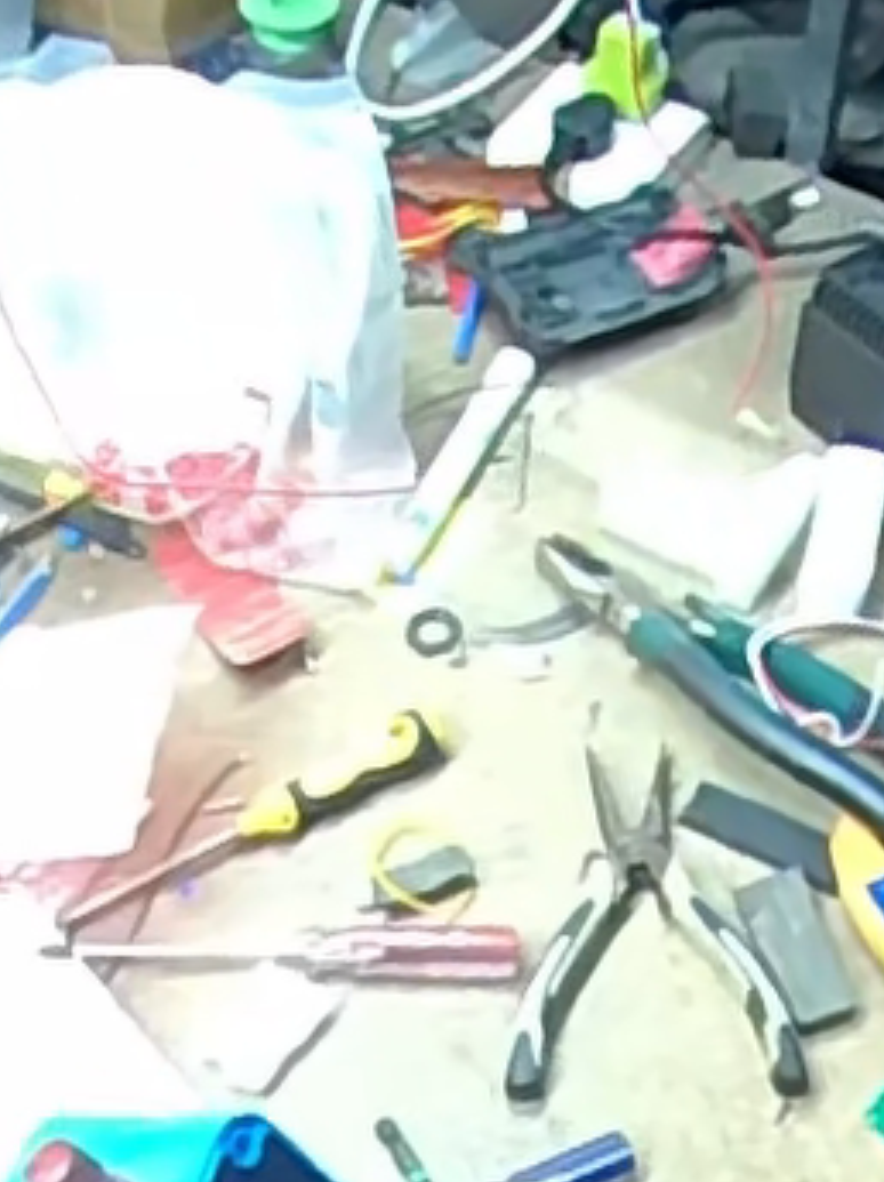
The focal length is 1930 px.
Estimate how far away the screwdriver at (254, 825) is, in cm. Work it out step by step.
Edge pixels: (56, 922), (440, 729)
Actual size across the line of sight ≈ 16.5 cm
Apparent size = sqrt((440 - 56)^2 + (922 - 729)^2) = 430 px
Depth = focal length * actual size / apparent size = 1930 * 16.5 / 430 = 74.1 cm
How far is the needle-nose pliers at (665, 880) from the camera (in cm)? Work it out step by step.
Edge pixels: (590, 744), (803, 1096)
Actual size across the line of sight ≈ 15.3 cm
Apparent size = sqrt((803 - 590)^2 + (1096 - 744)^2) = 411 px
Depth = focal length * actual size / apparent size = 1930 * 15.3 / 411 = 71.8 cm
